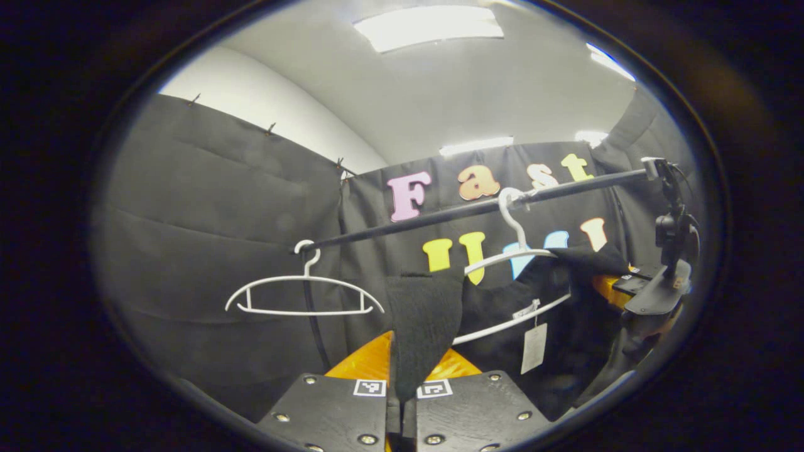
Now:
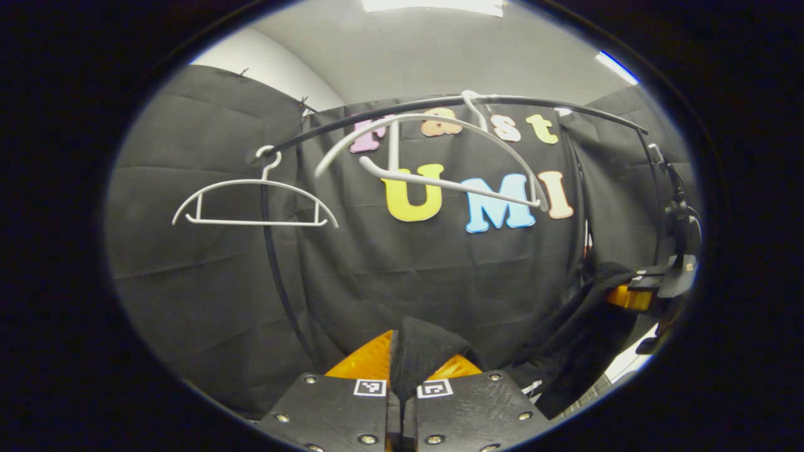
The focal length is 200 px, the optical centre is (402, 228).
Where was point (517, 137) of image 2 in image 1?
[555, 186]
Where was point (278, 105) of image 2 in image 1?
[314, 168]
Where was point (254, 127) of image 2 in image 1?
[293, 194]
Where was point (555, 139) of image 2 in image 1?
[592, 179]
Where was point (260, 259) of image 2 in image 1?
[304, 324]
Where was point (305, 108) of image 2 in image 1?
[343, 170]
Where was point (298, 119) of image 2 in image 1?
[336, 183]
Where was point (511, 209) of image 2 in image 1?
hidden
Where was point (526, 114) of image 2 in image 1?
[560, 156]
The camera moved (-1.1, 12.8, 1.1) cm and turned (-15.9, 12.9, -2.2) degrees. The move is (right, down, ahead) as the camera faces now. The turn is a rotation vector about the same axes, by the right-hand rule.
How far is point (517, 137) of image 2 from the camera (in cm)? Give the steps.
Same point in image 1: (555, 186)
Lens distortion: too large to triangulate
Depth ≈ 90.9 cm
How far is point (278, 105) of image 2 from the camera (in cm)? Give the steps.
Same point in image 1: (314, 168)
Lens distortion: too large to triangulate
Depth ≈ 88.3 cm
